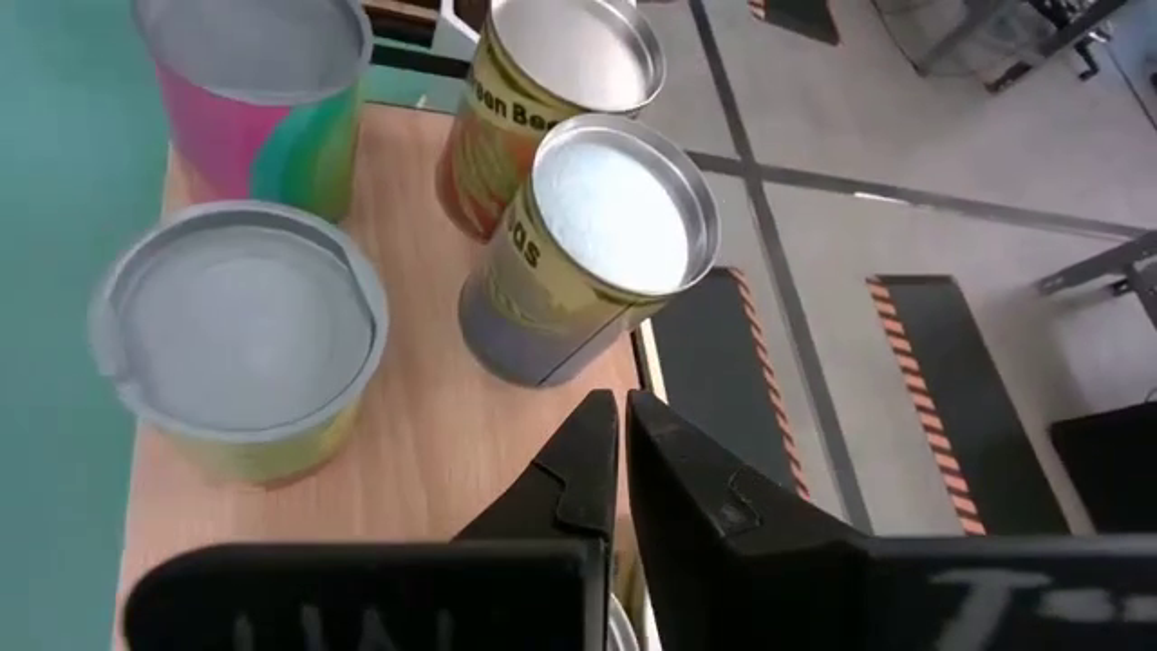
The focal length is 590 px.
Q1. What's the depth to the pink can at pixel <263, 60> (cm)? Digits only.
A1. 17.8

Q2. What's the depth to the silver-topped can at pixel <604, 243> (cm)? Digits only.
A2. 18.1

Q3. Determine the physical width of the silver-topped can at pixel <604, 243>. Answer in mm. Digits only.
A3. 60

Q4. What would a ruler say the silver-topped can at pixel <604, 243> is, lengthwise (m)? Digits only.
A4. 0.110

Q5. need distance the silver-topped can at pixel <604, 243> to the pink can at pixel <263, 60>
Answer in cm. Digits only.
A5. 11.8

